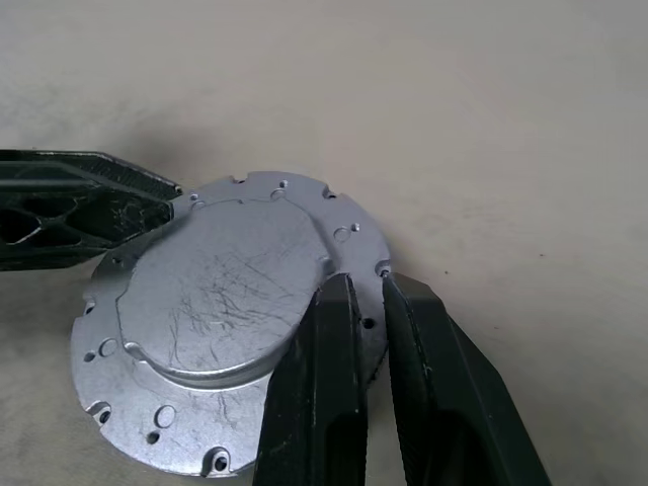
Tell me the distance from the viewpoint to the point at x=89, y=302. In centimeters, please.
11.5cm
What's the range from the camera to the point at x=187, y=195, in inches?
5.1in
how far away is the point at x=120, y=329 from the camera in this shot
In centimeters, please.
10.5cm
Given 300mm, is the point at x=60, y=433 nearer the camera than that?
Yes
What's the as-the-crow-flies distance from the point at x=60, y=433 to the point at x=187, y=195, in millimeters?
85mm
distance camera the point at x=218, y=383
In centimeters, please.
9.3cm
